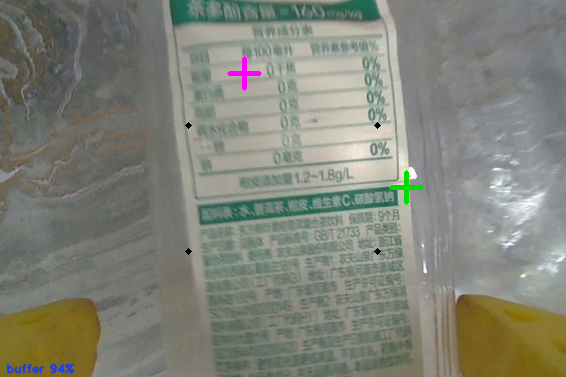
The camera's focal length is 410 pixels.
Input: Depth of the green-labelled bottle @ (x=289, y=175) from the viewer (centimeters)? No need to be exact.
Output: 8
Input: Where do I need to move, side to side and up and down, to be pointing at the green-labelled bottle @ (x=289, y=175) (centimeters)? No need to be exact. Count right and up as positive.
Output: (+0, +4)
